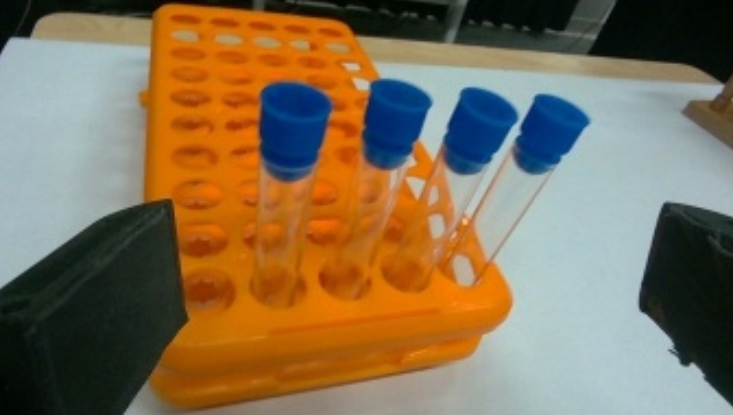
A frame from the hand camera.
Of the surface at (140, 164) and the surface at (553, 136), is the latter farther from the camera?
no
Of the surface at (210, 191) and the surface at (631, 372), is the latter farther from the camera?
yes
Of the surface at (406, 254) and the surface at (22, 46), is the latter farther from the camera?
yes
How far is the surface at (140, 164) to the surface at (206, 184)?
3.6 inches
What depth would a depth sensor at the camera report for the surface at (206, 184)?
7.2 inches
Estimate the real-world distance between the surface at (22, 46) and the surface at (406, 254).
12.2 inches
